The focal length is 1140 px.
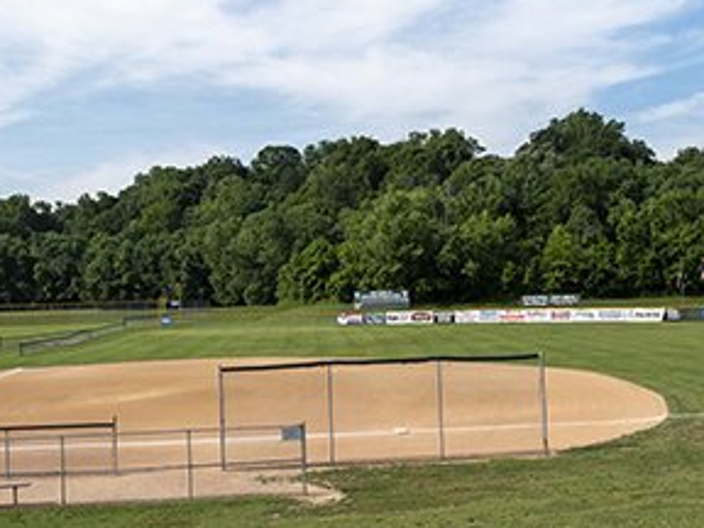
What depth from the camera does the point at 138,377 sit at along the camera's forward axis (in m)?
49.0

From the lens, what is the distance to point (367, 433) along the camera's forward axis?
99.9 feet

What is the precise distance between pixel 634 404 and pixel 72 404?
19.0 meters

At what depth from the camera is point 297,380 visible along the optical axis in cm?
4415

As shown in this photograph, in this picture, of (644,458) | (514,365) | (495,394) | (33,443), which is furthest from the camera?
(514,365)

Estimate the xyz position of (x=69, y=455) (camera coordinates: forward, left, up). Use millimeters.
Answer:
(27480, 6825, -4650)

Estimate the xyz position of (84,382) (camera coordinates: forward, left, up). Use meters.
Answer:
(47.88, 11.27, -5.02)

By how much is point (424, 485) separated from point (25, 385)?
29853mm

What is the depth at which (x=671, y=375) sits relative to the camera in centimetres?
4217

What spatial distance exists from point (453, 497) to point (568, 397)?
680 inches

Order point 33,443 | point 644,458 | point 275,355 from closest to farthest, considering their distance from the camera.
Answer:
point 644,458
point 33,443
point 275,355

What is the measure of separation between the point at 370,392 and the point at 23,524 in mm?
21777

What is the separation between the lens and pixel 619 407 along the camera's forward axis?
34.0 meters

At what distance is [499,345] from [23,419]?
96.1 ft

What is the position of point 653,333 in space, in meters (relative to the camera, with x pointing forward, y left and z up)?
(67.20, -17.65, -4.12)

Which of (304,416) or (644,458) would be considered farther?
(304,416)

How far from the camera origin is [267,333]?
78.2m

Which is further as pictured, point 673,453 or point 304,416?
point 304,416

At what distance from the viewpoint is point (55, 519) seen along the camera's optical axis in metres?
19.6

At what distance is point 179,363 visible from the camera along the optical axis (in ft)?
183

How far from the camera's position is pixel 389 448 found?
27.7 meters

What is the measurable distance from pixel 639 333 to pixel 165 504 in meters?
51.0

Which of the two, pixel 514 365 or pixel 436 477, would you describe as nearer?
pixel 436 477
